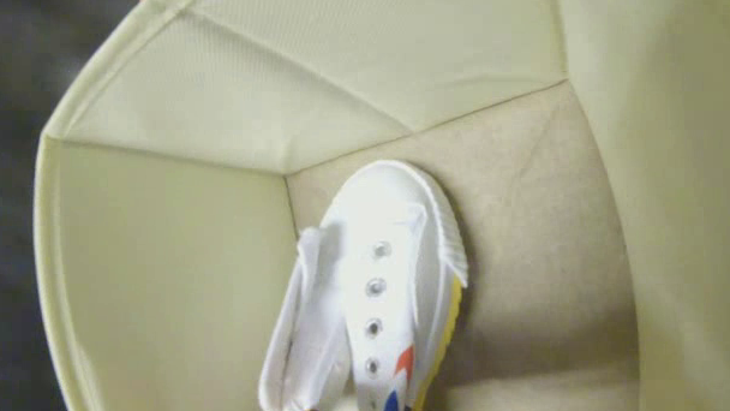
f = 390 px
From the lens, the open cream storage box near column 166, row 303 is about 14.6 centimeters away.
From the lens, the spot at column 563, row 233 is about 17.5 centimeters away.
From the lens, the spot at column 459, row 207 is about 20.4 centimeters away.
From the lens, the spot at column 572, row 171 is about 17.4 centimeters away.
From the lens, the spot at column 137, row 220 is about 14.8 centimeters away.
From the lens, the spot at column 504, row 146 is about 19.1 centimeters away.
